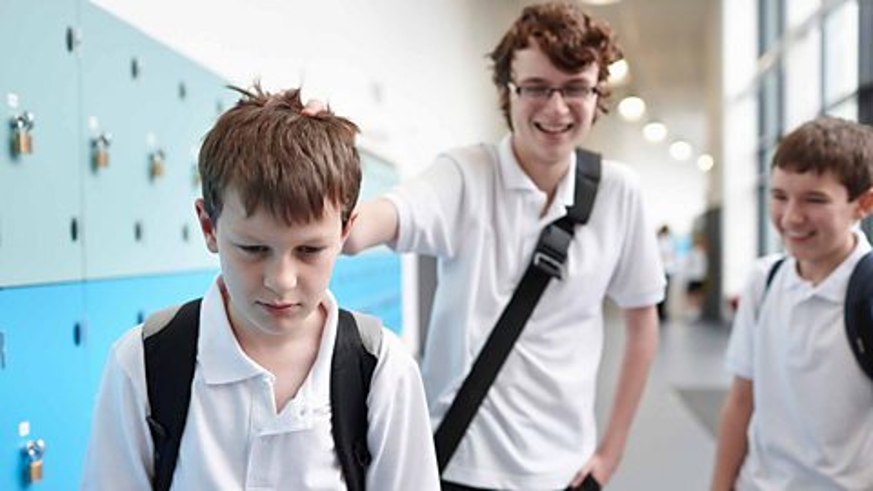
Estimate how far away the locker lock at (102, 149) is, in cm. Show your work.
Edges: (101, 132), (101, 169)
True size ≈ 9.2 cm
Apparent size = 169 − 132 = 37 px
Focal length ≈ 790 px
Depth = focal length × true size / apparent size = 790 × 9.2 / 37 = 196.4 cm
